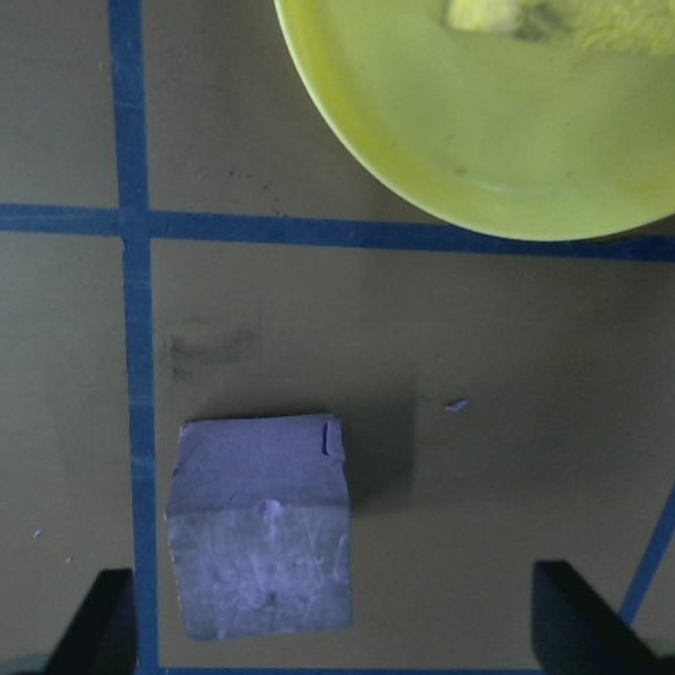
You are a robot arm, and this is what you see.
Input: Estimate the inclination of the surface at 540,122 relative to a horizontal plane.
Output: 2 degrees
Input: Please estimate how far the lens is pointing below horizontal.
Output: 62 degrees
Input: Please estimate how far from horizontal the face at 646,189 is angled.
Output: 43 degrees
